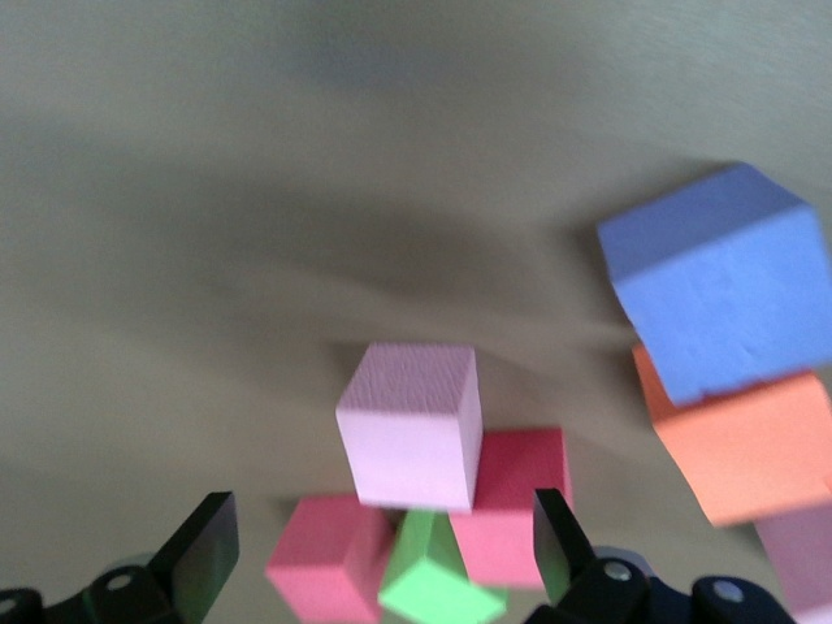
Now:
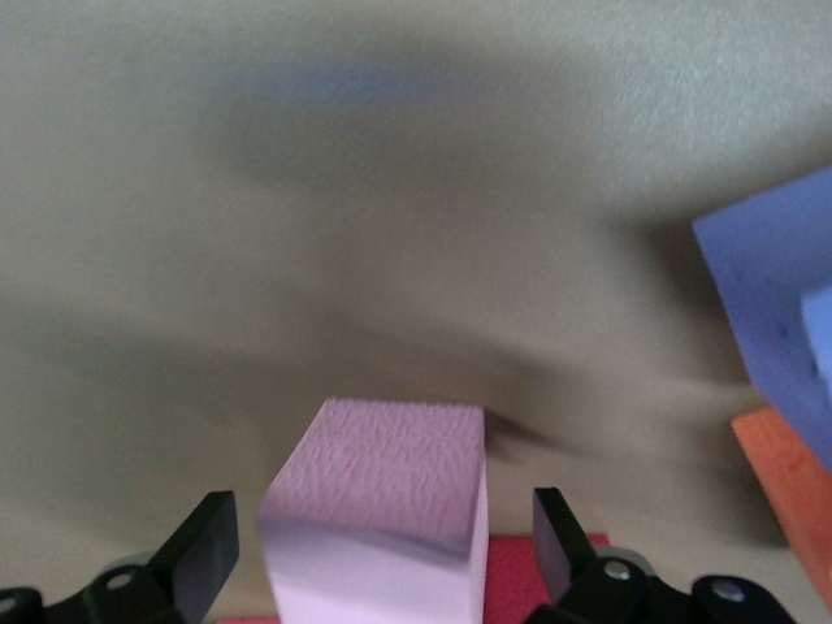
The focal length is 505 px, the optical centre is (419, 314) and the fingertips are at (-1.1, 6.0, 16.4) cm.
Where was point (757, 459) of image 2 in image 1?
[638, 372]
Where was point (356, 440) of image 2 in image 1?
[392, 368]
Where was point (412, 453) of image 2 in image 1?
[427, 375]
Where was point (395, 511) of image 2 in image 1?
[417, 407]
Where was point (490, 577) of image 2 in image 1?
[483, 452]
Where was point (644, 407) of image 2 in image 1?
[576, 341]
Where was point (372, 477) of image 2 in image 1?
[403, 389]
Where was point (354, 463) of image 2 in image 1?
[391, 382]
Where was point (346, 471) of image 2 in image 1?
[387, 386]
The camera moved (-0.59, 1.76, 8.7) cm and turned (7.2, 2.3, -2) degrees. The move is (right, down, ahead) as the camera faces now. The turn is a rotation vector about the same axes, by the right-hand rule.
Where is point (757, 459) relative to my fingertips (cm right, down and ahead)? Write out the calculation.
Same point in image 1: (638, 372)
Lens distortion: small
Corrected for the turn = (638, 372) rotated by (-7.2, -2.3, 2) degrees = (616, 443)
Shift in x = 616 - 757 = -141 px
Pixels from centre = 616 - 419 = 197 px
Depth = (focal length * move right - pixels from centre * move ahead) / shift = (505 * (-0.59) - 197 * 8.7) / (-141) = (-297.95 - 1713.9) / (-141) = -2011.85 / (-141) = 14.3 cm
Right of the camera ~ 9.7 cm
Down from the camera ~ 4.2 cm
Offset = (right, down, depth) - fingertips = (9.7, 4.2, 14.3) - (-1.1, 6.0, 16.4) = (10.8, -1.8, -2.1) cm
Between the fingers? no
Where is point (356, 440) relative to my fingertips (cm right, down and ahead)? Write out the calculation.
Same point in image 1: (392, 368)
Lens distortion: small, but there's too little parallax to triangulate reliably
Estimated depth ~ 16.2 cm
Right of the camera = (x - centre x) * depth / focal length = (356 - 419) * 16.2 / 505 = -2.0 cm
Down from the camera = (y - centre y) * depth / focal length = (440 - 314) * 16.2 / 505 = 4.0 cm
Offset = (right, down, depth) - fingertips = (-2.0, 4.0, 16.2) - (-1.1, 6.0, 16.4) = (-0.9, -2.0, -0.2) cm
Between the fingers? no
